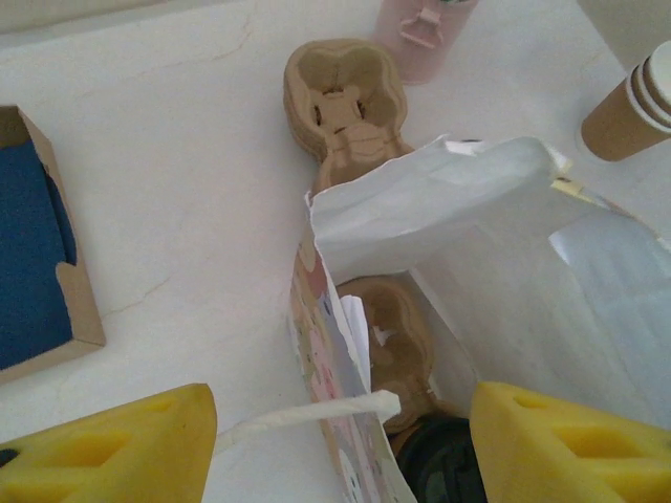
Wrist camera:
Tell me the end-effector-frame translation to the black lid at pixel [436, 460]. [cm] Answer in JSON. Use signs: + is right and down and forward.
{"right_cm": 6.1, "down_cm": 16.1, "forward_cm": 10.8}
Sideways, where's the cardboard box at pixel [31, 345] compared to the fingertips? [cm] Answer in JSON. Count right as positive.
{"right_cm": -25.0}
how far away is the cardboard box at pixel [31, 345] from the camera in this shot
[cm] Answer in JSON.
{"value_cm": 33.1}
